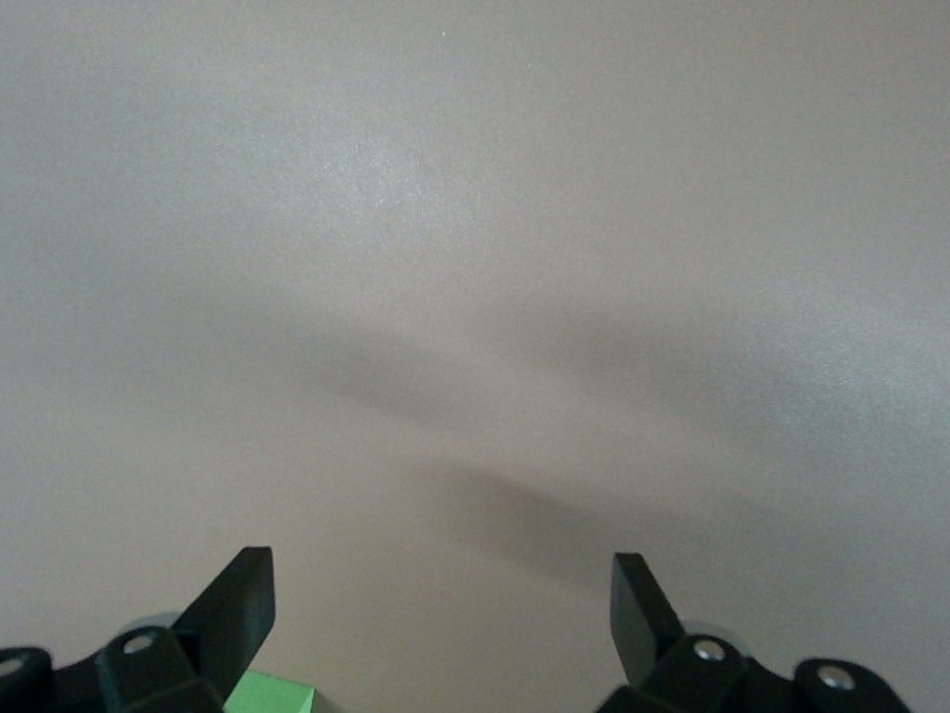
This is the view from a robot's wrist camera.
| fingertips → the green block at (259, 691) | 19.2 cm |
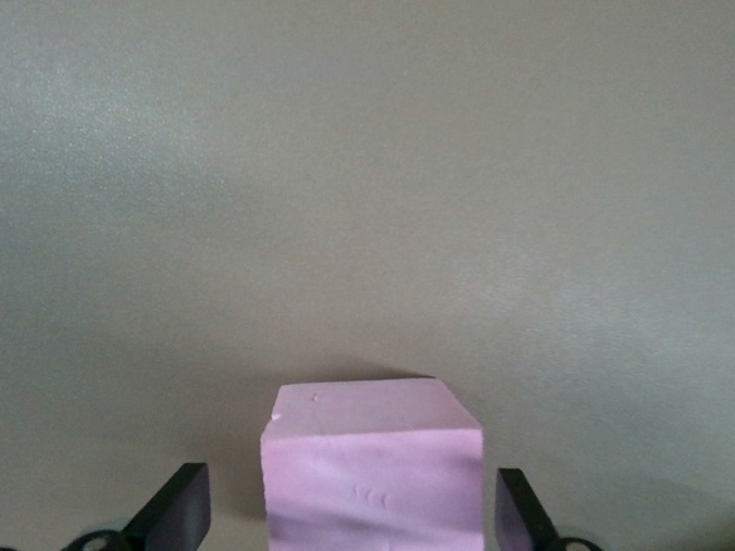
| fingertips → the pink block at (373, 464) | 3.5 cm |
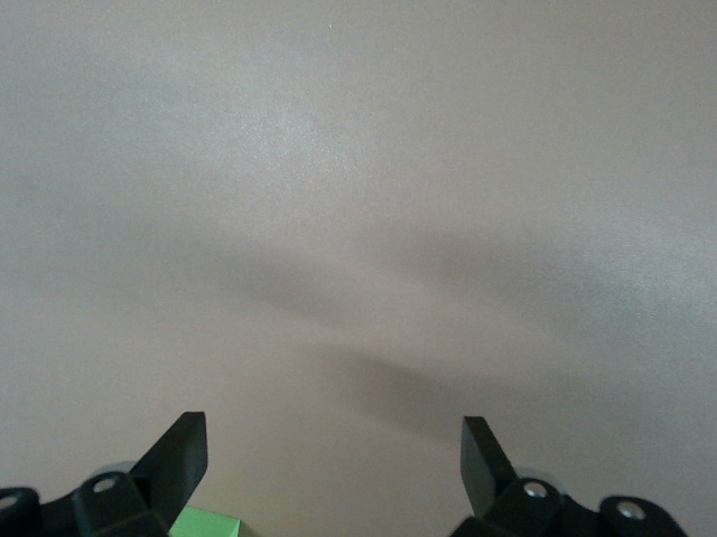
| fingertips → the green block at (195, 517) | 19.6 cm |
